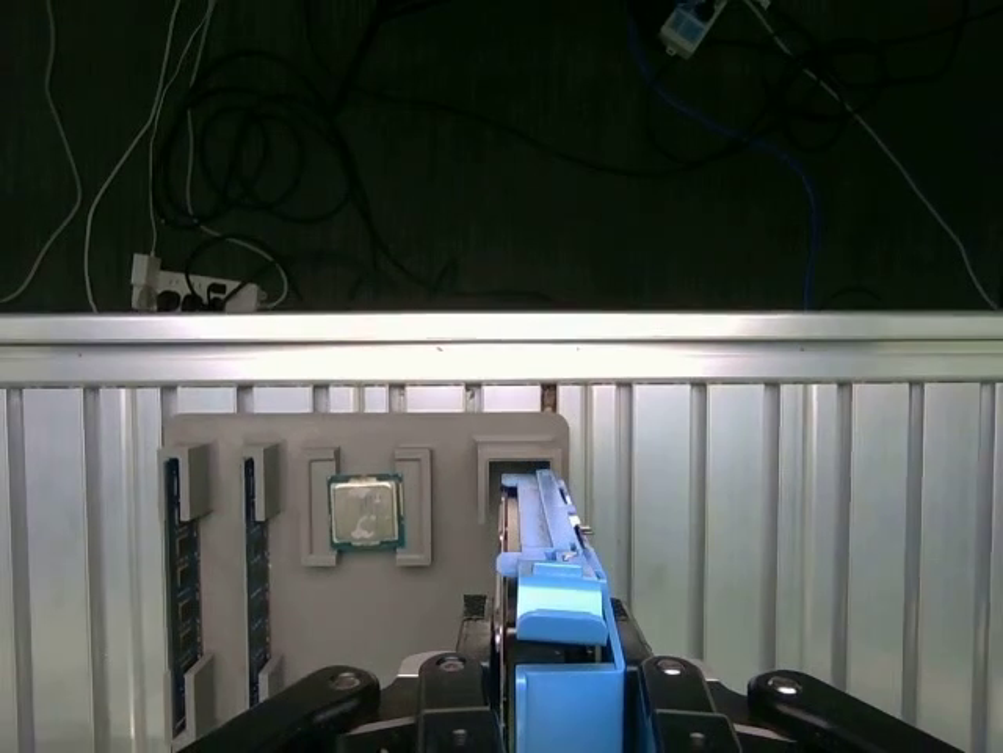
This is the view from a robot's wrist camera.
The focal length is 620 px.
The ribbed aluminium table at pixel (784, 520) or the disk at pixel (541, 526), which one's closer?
The disk
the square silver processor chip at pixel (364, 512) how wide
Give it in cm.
4 cm
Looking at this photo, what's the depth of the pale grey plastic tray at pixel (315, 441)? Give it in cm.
31 cm
